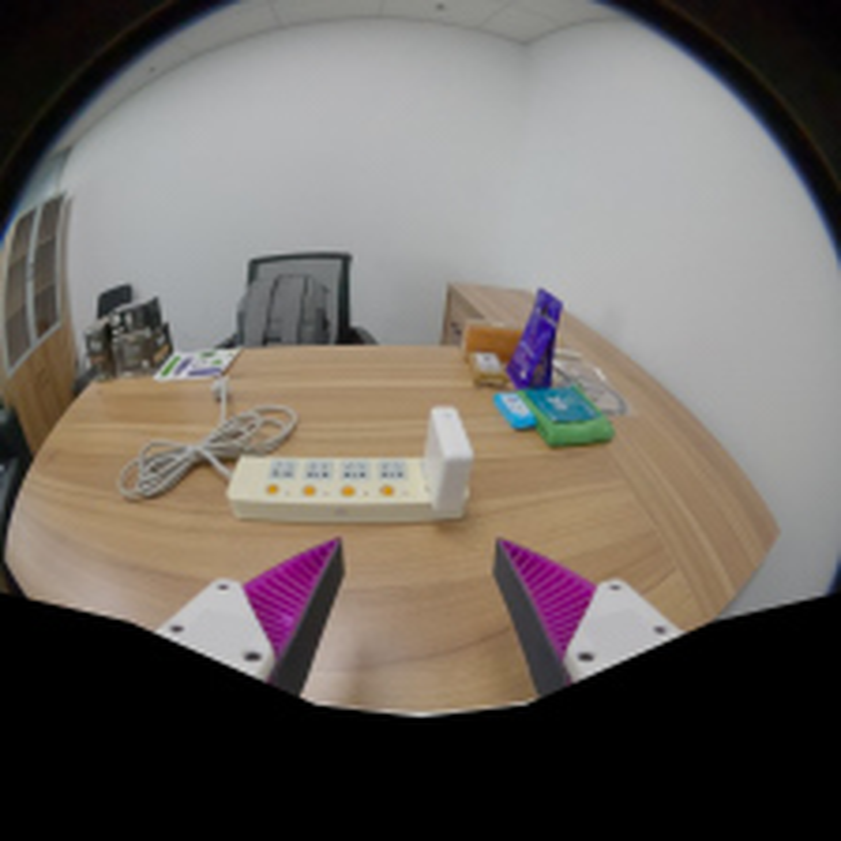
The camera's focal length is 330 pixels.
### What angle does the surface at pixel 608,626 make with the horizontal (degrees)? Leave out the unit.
37

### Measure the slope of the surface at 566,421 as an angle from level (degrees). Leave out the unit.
6

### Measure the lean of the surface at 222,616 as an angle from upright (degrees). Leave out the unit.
56

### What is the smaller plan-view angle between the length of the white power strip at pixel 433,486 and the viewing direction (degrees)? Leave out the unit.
82

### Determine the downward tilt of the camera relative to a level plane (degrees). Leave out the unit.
35

